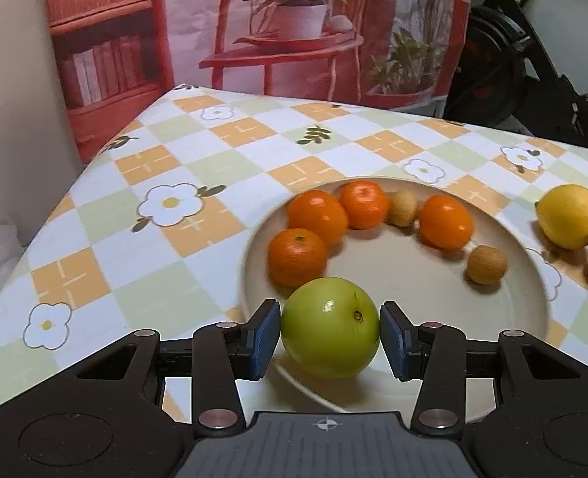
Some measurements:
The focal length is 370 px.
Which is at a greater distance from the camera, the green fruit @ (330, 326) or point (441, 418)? The green fruit @ (330, 326)
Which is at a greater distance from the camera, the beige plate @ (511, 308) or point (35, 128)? Point (35, 128)
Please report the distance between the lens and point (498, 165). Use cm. 36.6 cm
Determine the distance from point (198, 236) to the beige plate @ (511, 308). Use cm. 22.5 cm
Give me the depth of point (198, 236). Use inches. 10.6 in
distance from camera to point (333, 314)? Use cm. 14.2 cm
